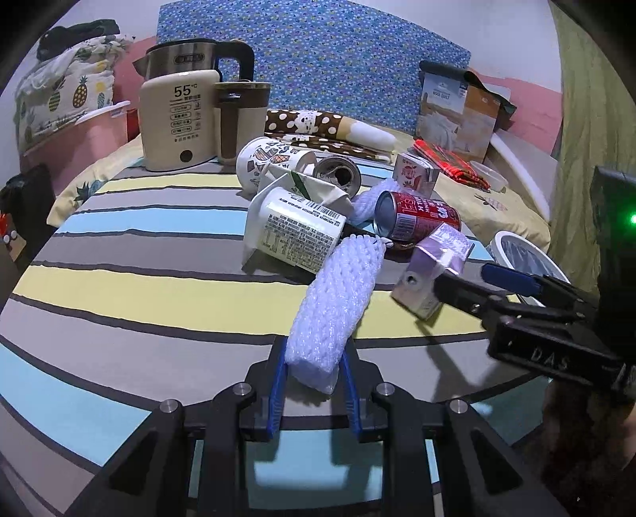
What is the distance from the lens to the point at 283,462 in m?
0.094

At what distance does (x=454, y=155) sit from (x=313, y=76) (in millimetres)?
888

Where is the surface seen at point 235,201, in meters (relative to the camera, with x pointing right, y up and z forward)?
(-0.090, 0.087, 0.257)

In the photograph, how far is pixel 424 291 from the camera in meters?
0.159

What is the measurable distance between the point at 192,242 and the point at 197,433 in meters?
0.176

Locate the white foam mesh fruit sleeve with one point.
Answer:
(338, 302)

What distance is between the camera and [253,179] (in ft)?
0.792

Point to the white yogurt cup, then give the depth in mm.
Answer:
(294, 235), 163 mm

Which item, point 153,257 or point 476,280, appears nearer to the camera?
point 153,257

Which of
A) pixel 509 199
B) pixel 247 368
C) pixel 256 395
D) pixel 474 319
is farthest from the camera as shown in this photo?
pixel 509 199

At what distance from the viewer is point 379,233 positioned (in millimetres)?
245

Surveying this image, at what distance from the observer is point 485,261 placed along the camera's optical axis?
0.258 metres

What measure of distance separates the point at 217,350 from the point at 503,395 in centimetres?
20.9

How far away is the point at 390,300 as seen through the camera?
0.186 metres

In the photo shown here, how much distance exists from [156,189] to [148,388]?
0.268m

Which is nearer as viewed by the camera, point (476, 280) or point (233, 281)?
point (233, 281)

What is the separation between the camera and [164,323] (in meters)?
0.137

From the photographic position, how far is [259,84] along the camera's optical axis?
264mm

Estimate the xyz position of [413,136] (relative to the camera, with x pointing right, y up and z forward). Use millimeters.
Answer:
(652, 941, 1328)

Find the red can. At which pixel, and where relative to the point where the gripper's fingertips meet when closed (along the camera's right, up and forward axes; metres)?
[417,219], offset (0.097, 0.091, 0.082)
